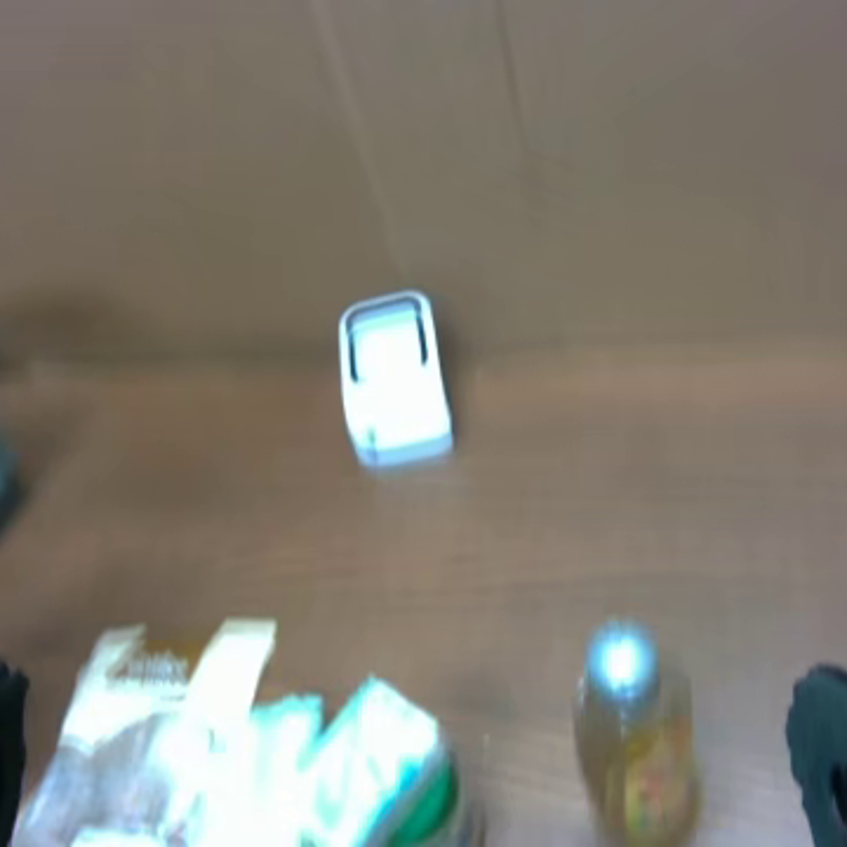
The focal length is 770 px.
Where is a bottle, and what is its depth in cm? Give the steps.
Pixel: (634, 718)
Edge pixels: (577, 737), (690, 731)
Size in the image = √((690 − 577)² + (737 − 731)²) = 113 px
True size ≈ 5.2 cm
Distance from the camera = focal length × true size ÷ size in the image = 770 × 5.2 ÷ 113 = 35.4 cm
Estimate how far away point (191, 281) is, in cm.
83.3
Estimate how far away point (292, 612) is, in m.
0.59
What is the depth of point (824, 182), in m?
0.56
